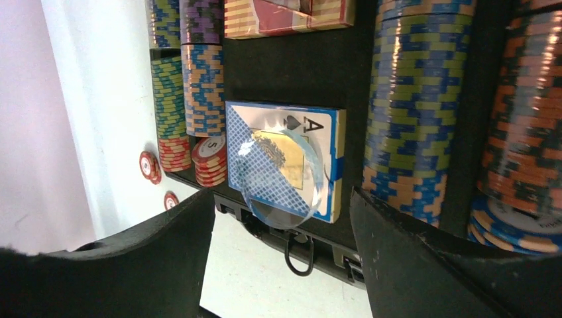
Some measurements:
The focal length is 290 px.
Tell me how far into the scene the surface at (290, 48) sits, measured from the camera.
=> Estimated at 167 mm.
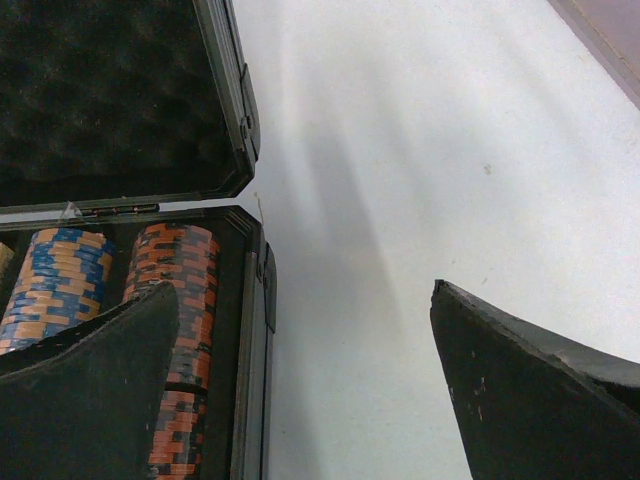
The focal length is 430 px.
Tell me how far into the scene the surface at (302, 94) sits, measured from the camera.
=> Estimated at 311 mm.
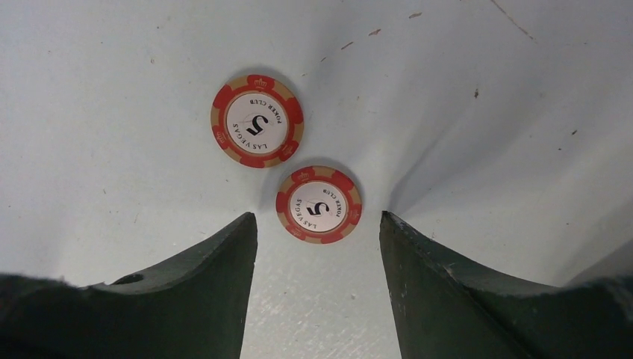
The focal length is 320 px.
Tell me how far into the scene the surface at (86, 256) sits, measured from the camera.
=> Estimated at 176 mm.
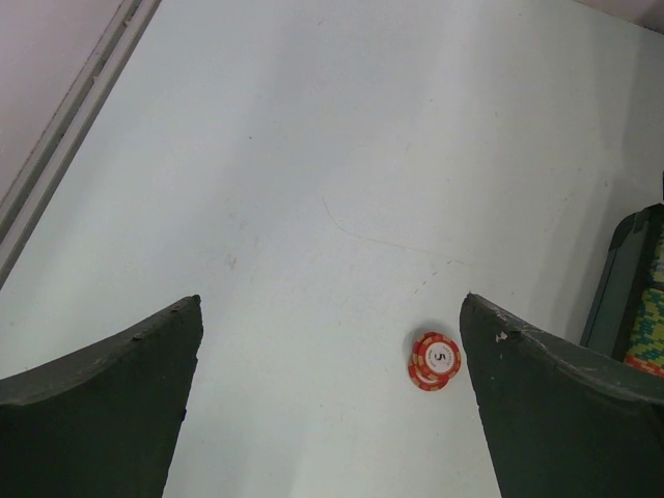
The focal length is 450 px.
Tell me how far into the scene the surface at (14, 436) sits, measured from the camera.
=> Estimated at 62 mm.
